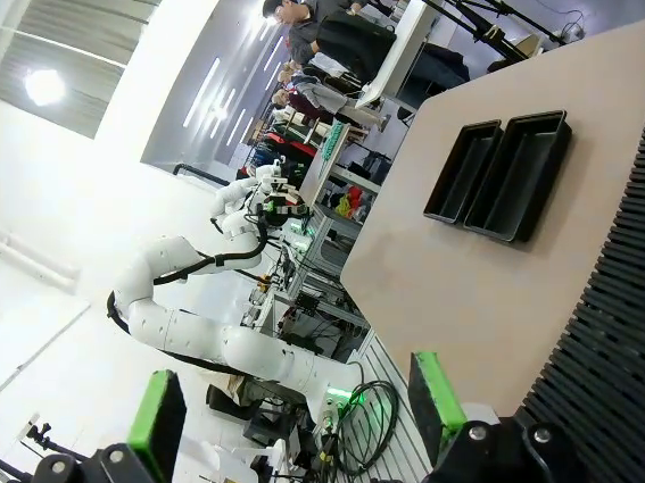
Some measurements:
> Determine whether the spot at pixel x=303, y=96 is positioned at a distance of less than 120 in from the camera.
no
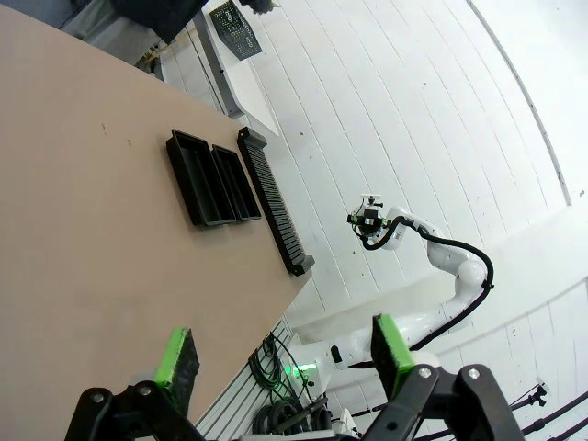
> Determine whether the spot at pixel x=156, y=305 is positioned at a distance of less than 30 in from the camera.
yes
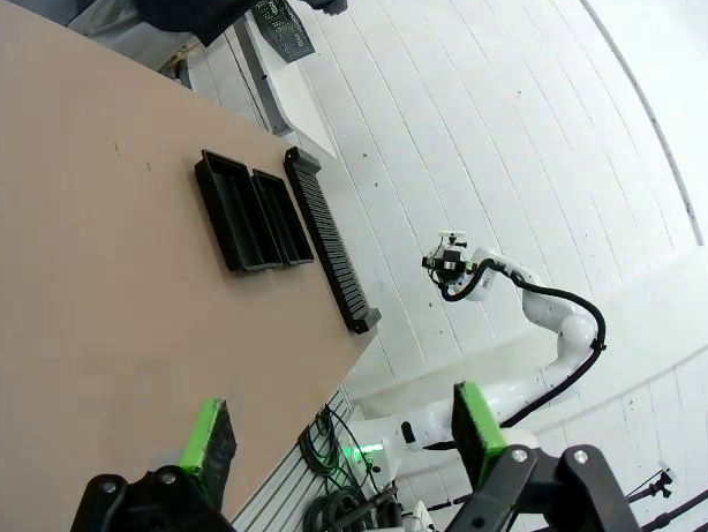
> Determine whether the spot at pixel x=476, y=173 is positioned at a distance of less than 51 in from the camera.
no
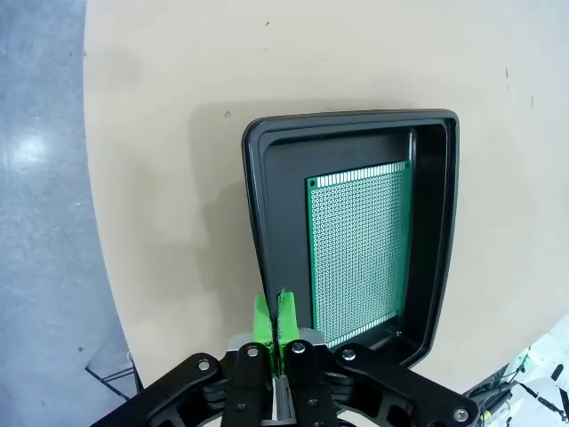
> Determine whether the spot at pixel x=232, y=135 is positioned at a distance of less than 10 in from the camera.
yes
